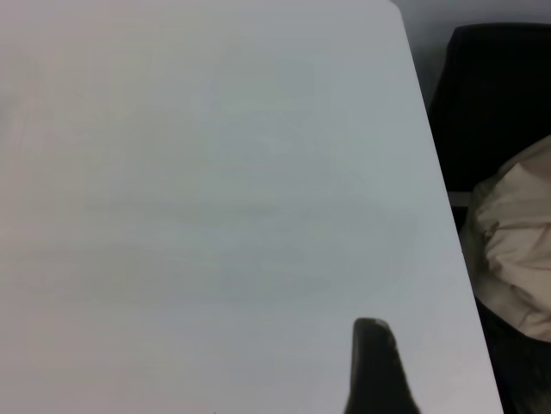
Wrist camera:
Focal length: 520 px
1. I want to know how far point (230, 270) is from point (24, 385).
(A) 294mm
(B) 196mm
B
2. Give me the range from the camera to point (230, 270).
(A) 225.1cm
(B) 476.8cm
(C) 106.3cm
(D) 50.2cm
D
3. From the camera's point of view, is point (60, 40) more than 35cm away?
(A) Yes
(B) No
A
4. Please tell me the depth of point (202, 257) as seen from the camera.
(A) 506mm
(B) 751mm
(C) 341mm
A
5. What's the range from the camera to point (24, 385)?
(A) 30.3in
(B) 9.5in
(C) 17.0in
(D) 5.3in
C
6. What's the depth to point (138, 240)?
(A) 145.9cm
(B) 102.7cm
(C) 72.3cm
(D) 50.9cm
D
